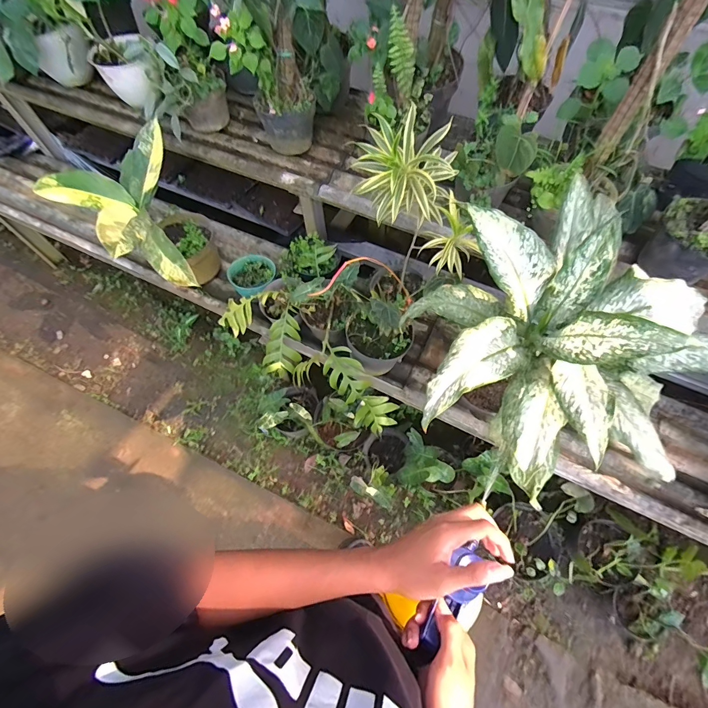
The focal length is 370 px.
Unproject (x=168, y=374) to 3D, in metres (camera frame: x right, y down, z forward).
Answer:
(-0.855, 0.095, 1.682)

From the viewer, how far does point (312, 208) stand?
1160 millimetres

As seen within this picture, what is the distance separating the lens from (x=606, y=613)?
1.221 metres

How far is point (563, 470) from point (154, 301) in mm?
1880

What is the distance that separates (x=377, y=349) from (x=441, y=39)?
86.4 centimetres

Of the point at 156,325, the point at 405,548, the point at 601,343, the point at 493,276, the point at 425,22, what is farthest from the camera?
the point at 156,325

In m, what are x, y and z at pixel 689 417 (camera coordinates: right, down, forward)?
(0.956, 0.181, 1.042)

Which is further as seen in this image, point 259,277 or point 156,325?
point 156,325

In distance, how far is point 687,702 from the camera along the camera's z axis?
111.2 cm

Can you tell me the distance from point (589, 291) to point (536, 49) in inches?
19.96

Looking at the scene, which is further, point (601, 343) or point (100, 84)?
point (100, 84)

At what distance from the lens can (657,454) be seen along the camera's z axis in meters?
0.573

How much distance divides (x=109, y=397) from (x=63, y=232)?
698 millimetres

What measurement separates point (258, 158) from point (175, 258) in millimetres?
435

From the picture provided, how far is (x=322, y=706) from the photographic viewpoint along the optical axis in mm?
265

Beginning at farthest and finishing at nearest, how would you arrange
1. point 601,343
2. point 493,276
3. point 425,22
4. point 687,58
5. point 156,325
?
point 156,325
point 425,22
point 687,58
point 493,276
point 601,343

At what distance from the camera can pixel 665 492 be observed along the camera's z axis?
969mm

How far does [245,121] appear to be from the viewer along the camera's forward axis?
1.275 m

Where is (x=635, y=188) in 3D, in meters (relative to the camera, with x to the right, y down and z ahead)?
(0.649, -0.381, 0.843)

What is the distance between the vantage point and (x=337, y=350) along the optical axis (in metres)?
1.042

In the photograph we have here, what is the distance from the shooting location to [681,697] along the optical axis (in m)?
1.117

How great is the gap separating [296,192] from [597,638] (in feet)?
5.692

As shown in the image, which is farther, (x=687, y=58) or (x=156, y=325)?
(x=156, y=325)
